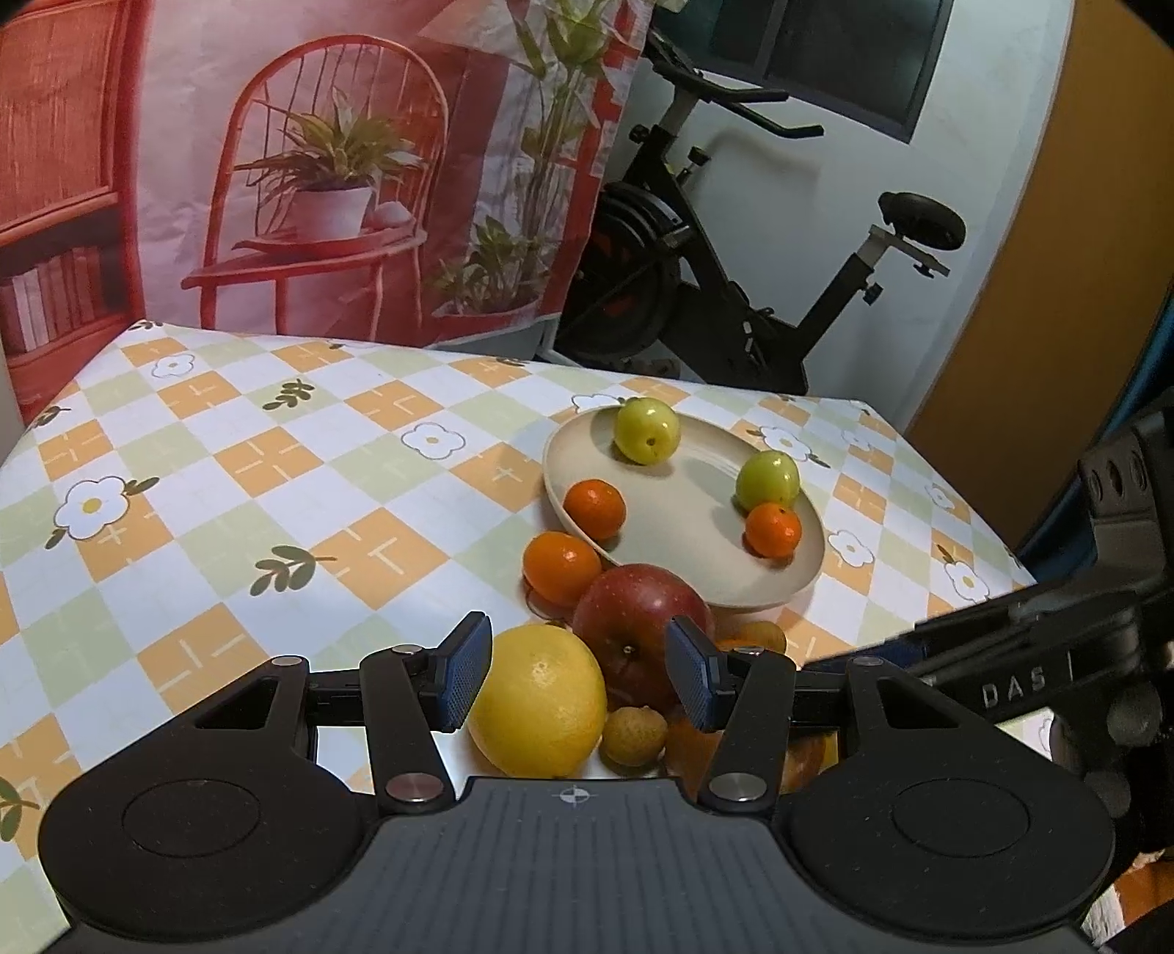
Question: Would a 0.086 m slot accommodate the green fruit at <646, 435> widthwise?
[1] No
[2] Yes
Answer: 2

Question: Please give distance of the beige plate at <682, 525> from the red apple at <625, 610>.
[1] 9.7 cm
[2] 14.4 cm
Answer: 2

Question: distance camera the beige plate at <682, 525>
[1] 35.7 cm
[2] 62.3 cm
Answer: 1

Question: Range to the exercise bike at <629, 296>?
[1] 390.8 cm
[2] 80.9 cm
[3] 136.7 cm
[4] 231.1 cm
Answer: 3

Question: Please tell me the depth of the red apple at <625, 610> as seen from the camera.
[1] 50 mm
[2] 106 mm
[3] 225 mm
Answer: 3

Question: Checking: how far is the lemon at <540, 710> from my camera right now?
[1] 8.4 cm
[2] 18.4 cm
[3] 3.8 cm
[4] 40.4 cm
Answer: 2

